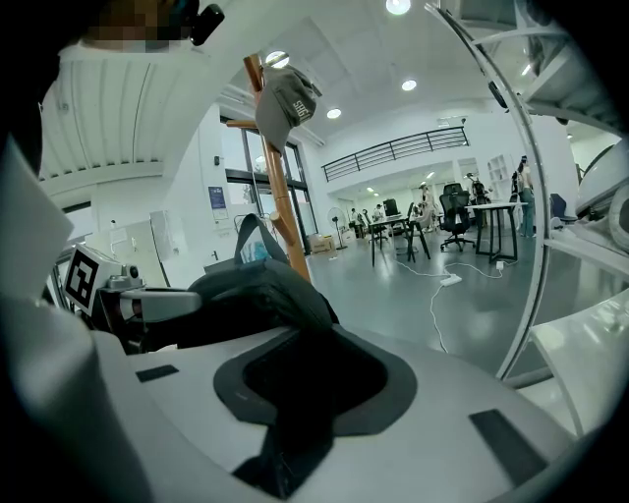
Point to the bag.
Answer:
[256, 290]

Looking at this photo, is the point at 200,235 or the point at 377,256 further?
the point at 377,256

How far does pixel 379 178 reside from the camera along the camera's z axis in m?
5.04

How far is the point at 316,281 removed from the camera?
101.41 inches

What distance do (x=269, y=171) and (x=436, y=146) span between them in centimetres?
662.5

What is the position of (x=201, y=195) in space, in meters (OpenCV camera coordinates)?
(-2.053, -1.017, 2.164)

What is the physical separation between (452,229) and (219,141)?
478.4 centimetres

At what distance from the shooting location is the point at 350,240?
5.62 metres

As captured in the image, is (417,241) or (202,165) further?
(417,241)

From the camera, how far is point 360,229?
18.114ft

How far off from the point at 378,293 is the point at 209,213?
2967 mm

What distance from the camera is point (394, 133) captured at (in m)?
4.23

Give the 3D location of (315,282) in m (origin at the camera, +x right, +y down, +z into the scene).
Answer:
(-0.020, 0.510, 2.527)

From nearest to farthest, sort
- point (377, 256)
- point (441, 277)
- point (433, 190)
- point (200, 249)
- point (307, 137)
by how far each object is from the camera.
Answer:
1. point (441, 277)
2. point (200, 249)
3. point (377, 256)
4. point (433, 190)
5. point (307, 137)

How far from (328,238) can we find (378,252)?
199.5 cm

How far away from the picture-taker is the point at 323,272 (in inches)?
116.06

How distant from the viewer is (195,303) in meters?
0.13

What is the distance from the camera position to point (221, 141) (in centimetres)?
244.5
